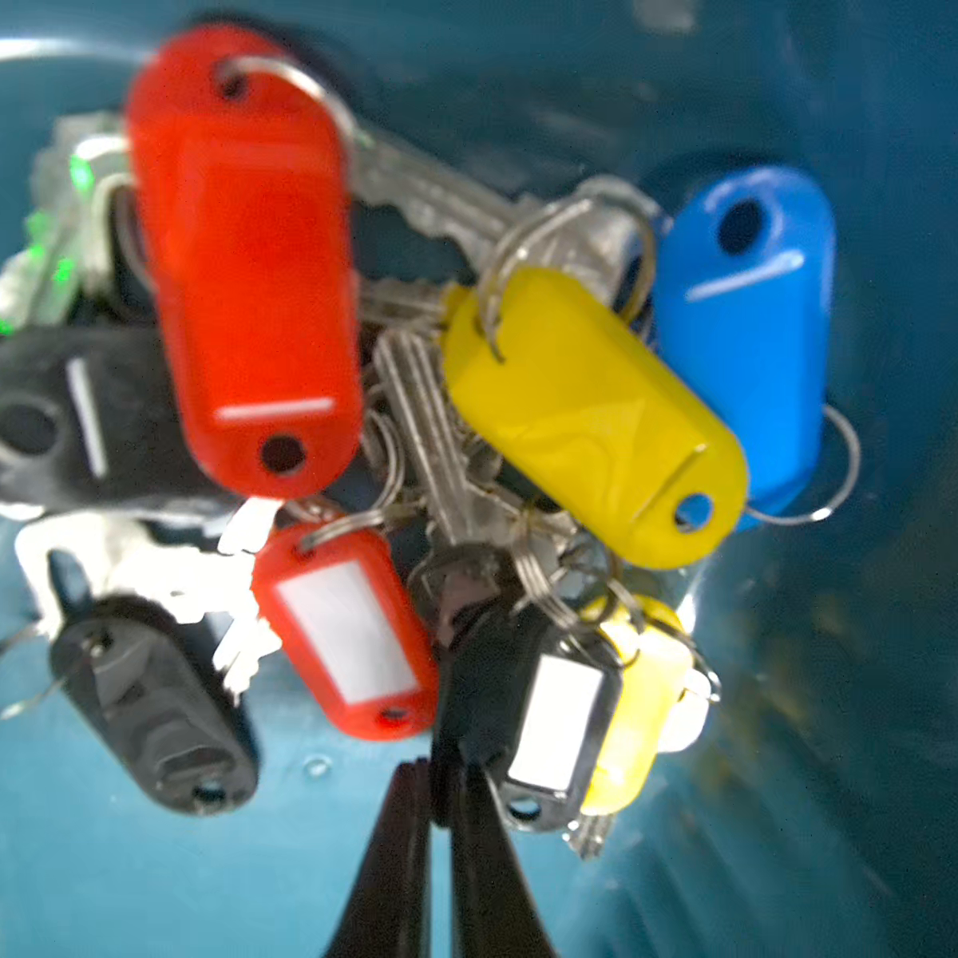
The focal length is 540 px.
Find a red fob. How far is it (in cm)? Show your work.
Position in the image: (236, 148)
Endpoints: (154, 277), (350, 247)
Size in the image = sqrt((350 - 154)^2 + (277 - 247)^2) = 198 px
Real size: about 2.4 cm
Depth = focal length * real size / size in the image = 540 * 2.4 / 198 = 6.5 cm
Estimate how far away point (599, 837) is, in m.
0.135
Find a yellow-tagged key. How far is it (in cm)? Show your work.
Position in the image: (583, 407)
Endpoints: (462, 296), (723, 537)
Size in the image = sqrt((723 - 462)^2 + (537 - 296)^2) = 355 px
Real size: about 5.1 cm
Depth = focal length * real size / size in the image = 540 * 5.1 / 355 = 7.8 cm
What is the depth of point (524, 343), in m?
0.076
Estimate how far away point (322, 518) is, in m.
0.088
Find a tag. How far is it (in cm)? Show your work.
Position in the image: (747, 251)
Endpoints: (658, 331), (827, 343)
Size in the image = sqrt((827 - 658)^2 + (343 - 331)^2) = 169 px
Real size: about 2.3 cm
Depth = focal length * real size / size in the image = 540 * 2.3 / 169 = 7.3 cm
